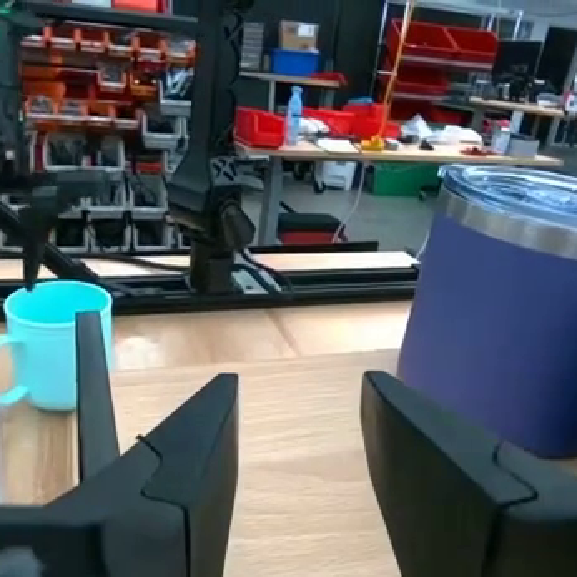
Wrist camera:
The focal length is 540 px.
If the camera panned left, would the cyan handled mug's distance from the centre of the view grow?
no

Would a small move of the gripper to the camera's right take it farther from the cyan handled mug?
yes

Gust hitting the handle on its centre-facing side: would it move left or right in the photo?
left

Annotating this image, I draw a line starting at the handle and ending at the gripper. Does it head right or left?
right

